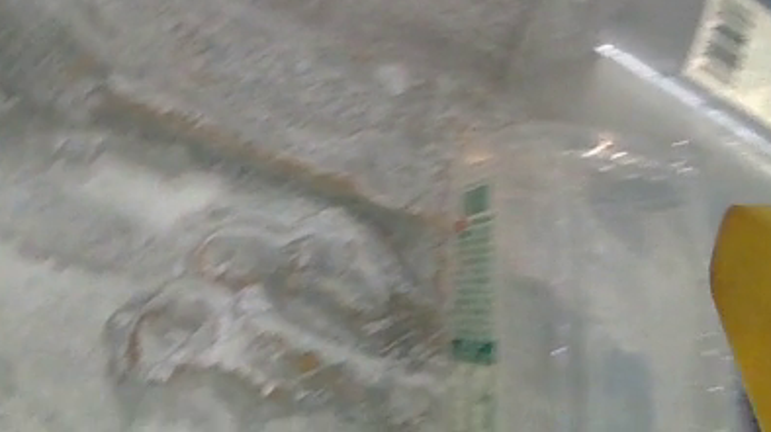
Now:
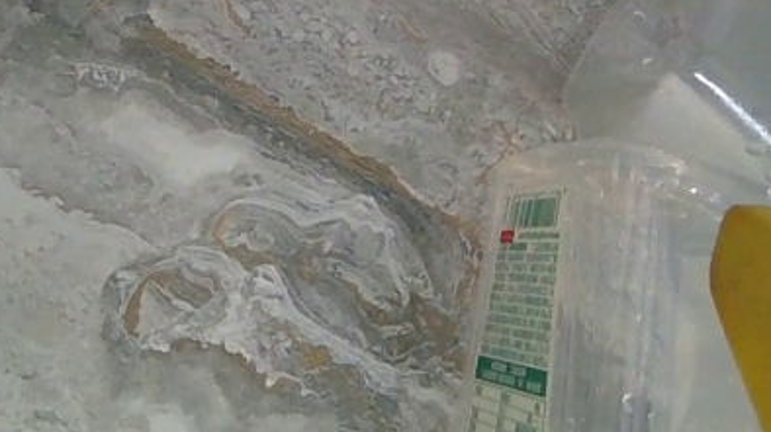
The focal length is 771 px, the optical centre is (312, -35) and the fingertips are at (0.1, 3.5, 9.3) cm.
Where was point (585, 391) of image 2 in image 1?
[527, 353]
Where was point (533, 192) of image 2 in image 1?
[476, 181]
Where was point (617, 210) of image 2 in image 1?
[544, 185]
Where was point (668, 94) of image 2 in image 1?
[590, 68]
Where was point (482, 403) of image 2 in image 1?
[456, 381]
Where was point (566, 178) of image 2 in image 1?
[501, 163]
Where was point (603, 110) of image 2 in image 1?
[542, 92]
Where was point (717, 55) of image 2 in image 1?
[620, 26]
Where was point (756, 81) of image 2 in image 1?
[656, 43]
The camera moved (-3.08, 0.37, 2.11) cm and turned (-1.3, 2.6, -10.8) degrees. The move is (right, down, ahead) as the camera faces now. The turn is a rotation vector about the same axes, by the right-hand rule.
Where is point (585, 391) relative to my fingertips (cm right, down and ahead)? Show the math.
Match in image 1: (527, 353)
Lens distortion: small
With the camera's turn undone = (527, 353) rotated by (1.3, -2.6, 10.8) degrees = (415, 357)
Parallax in x = 415 − 585 = -170 px
Pixels from centre = 415 − 312 = 103 px
Depth = (focal length × move right − pixels from centre × move ahead) ÷ parallax = (771 × (-3.08) − 103 × 2.11) ÷ (-170) = (-2374.68 − 217.33) ÷ (-170) = -2592.01 ÷ (-170) = 15.2 cm
Right of the camera = (x − centre x) × depth ÷ focal length = (585 − 312) × 15.2 ÷ 771 = 5.4 cm
Down from the camera = (y − centre y) × depth ÷ focal length = (391 − (-35)) × 15.2 ÷ 771 = 8.4 cm
Offset = (right, down, depth) − fingertips = (5.4, 8.4, 15.2) − (0.1, 3.5, 9.3) = (5.3, 4.9, 5.9) cm
Between the fingers? no
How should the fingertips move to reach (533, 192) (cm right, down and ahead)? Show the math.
Match in image 1: (476, 181)
Lens distortion: small
With the camera's turn undone = (476, 181) rotated by (1.3, -2.6, 10.8) degrees = (398, 184)
Parallax in x = 398 − 533 = -135 px
Pixels from centre = 398 − 312 = 86 px
Depth = (focal length × move right − pixels from centre × move ahead) ÷ parallax = (771 × (-3.08) − 86 × 2.11) ÷ (-135) = (-2374.68 − 181.46) ÷ (-135) = -2556.14 ÷ (-135) = 18.9 cm
Right of the camera = (x − centre x) × depth ÷ focal length = (533 − 312) × 18.9 ÷ 771 = 5.4 cm
Down from the camera = (y − centre y) × depth ÷ focal length = (192 − (-35)) × 18.9 ÷ 771 = 5.6 cm
Offset = (right, down, depth) − fingertips = (5.4, 5.6, 18.9) − (0.1, 3.5, 9.3) = (5.3, 2.1, 9.6) cm
Between the fingers? no
